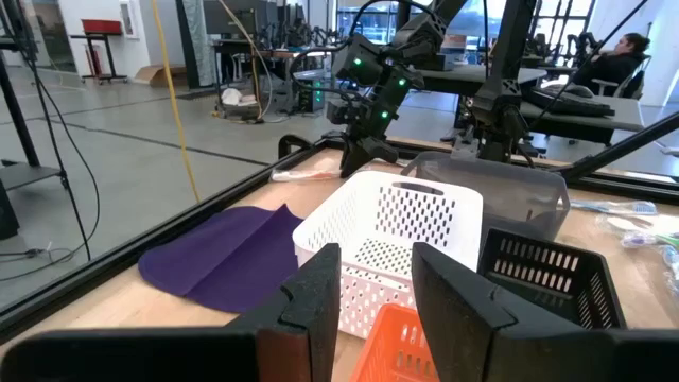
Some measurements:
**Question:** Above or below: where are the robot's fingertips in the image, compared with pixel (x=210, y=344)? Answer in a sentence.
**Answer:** The robot's fingertips appear above pixel (x=210, y=344) in the image.

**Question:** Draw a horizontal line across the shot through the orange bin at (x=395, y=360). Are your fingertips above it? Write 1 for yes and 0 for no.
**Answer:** 1.

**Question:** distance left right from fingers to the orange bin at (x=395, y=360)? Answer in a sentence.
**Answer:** The lateral offset of the orange bin at (x=395, y=360) from the gripper fingertips is 29 mm right.

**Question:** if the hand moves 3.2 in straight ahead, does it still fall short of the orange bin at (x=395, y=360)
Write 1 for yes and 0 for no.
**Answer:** 1

